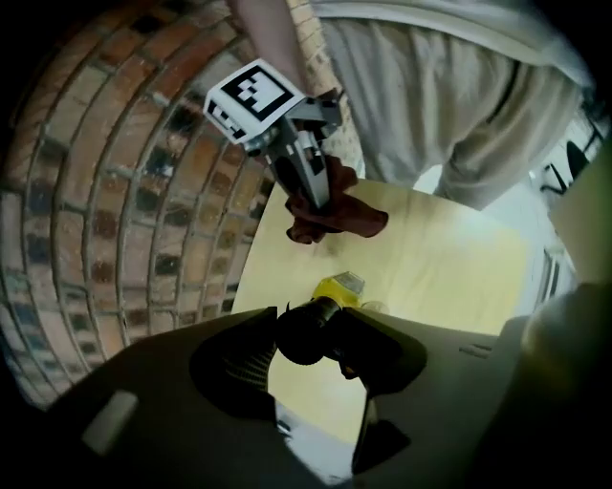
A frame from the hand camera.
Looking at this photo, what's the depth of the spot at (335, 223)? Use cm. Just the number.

18.5

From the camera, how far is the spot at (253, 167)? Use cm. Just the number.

31.1

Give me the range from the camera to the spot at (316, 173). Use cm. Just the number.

16.0

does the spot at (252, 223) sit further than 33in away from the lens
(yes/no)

No.

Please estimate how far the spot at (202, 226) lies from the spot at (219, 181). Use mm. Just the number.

98

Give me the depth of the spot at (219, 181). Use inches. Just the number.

10.0

